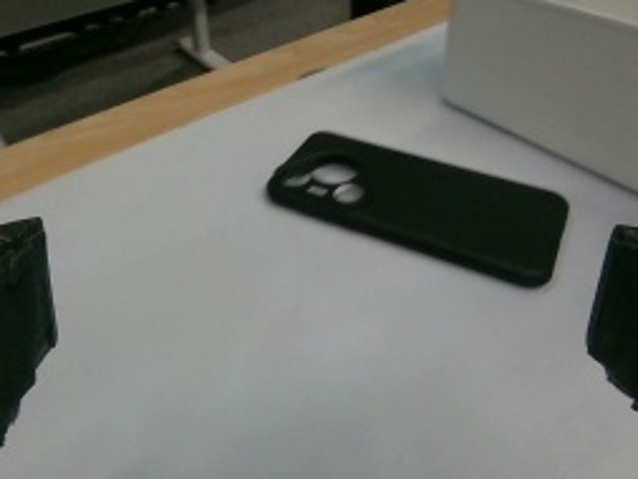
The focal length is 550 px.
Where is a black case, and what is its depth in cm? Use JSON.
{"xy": [422, 205], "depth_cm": 30.8}
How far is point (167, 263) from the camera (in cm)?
29.4
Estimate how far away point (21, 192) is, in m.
0.35
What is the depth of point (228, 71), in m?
0.51
